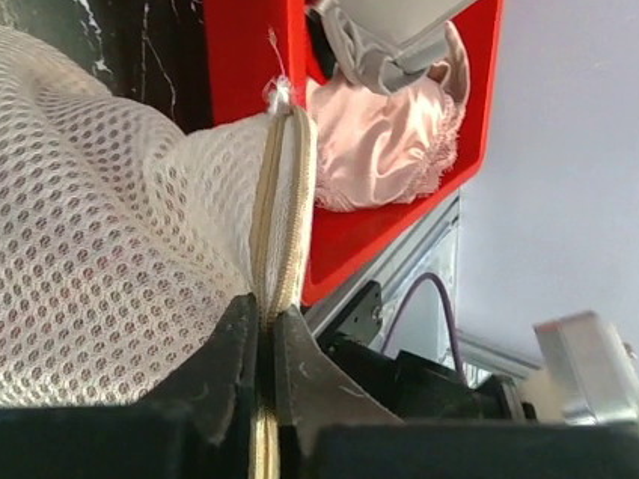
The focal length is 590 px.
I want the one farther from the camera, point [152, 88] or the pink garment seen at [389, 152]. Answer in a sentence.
The pink garment seen at [389, 152] is further.

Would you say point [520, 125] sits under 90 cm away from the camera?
Yes.

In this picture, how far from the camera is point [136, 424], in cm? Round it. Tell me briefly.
Depth: 3 cm.

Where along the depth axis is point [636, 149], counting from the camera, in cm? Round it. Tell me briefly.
Somewhere near 61 cm.

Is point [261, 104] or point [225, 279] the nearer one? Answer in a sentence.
The nearer one is point [225, 279].

